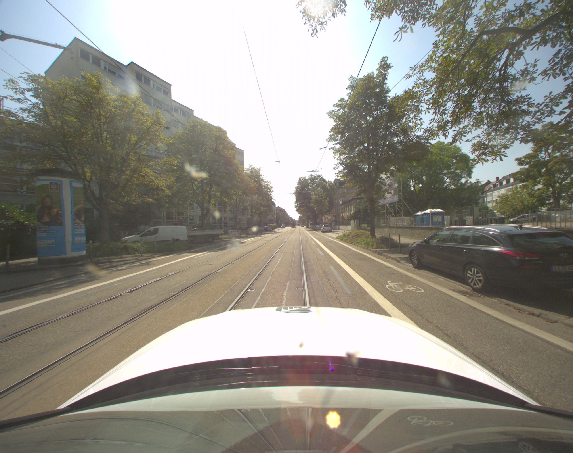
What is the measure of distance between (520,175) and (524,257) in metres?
41.8

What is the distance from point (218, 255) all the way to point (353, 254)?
7234 millimetres

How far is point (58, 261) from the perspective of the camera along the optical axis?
9.55 m

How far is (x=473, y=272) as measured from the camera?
5.07 meters

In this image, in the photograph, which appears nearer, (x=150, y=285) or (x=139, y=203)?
(x=150, y=285)

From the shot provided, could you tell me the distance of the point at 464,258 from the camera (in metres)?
5.31

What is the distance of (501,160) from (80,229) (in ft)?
54.3

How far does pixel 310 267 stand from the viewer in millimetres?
7759

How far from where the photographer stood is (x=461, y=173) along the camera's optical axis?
32725 mm

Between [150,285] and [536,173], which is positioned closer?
[150,285]

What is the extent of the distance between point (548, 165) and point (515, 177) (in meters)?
3.49

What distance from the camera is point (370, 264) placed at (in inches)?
327

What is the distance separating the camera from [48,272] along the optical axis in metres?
8.67

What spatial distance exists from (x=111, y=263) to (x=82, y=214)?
107 inches

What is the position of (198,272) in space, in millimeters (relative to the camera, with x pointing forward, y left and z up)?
(7683, 3291, -1676)

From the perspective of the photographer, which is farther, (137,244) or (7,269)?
(137,244)

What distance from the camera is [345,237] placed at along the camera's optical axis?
65.7ft

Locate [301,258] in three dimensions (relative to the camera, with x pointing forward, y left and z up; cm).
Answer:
(998, -50, -150)

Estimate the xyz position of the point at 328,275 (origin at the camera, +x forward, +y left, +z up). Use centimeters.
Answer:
(655, -115, -151)

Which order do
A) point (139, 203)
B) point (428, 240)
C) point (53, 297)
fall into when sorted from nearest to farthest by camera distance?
point (53, 297) → point (428, 240) → point (139, 203)

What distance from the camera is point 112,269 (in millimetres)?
9203

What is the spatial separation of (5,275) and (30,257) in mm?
6200

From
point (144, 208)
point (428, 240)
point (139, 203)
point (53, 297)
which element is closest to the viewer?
point (53, 297)
